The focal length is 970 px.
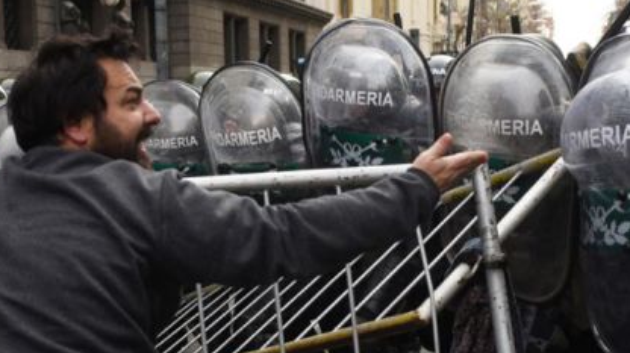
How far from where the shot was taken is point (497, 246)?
2841mm

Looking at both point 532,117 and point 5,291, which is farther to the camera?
point 532,117

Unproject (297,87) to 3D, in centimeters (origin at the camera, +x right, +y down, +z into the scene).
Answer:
(-11, -54, 597)

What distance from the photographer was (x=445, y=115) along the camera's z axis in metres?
4.28

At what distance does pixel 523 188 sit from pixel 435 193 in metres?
1.57

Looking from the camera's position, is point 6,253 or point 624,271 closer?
point 6,253

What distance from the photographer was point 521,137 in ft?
12.9

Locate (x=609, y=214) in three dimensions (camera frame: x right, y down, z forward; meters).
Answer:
(0.85, 0.11, 2.86)

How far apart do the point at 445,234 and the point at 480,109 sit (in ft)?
1.84

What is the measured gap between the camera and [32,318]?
1.81 metres

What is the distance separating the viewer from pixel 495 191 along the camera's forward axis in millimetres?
3684

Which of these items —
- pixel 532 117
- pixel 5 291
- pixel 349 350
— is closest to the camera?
pixel 5 291

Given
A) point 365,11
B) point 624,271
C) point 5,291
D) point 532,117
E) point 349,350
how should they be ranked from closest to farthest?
1. point 5,291
2. point 624,271
3. point 532,117
4. point 349,350
5. point 365,11

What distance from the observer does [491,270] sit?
2.83 meters

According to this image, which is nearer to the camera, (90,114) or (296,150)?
(90,114)

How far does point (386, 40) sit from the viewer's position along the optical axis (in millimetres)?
4542

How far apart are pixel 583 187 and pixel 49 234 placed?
175 centimetres

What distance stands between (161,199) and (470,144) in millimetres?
2365

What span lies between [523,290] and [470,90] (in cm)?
90

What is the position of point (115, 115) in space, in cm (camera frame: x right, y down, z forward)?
(-44, -13, 214)

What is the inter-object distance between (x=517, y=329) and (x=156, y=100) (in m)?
3.34

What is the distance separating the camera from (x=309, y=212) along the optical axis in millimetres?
2086

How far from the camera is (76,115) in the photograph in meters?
2.10
